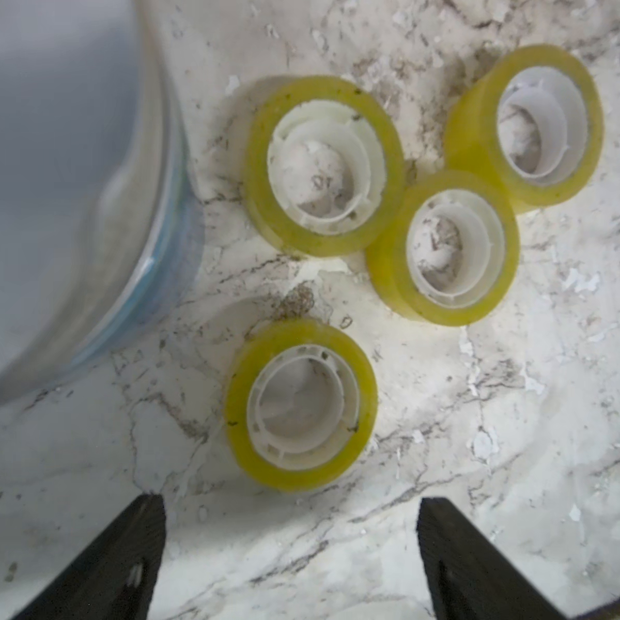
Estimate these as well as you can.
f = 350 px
Would you mind estimating how wide the yellow-green tape roll at (301, 403) is? Give it in centimeters. Reply in plain English.
Somewhere near 4.6cm.
Depth estimate for the yellow-green tape roll at (301, 403), please. Give it in centimeters. Reply in plain English.
About 12.3cm from the camera.
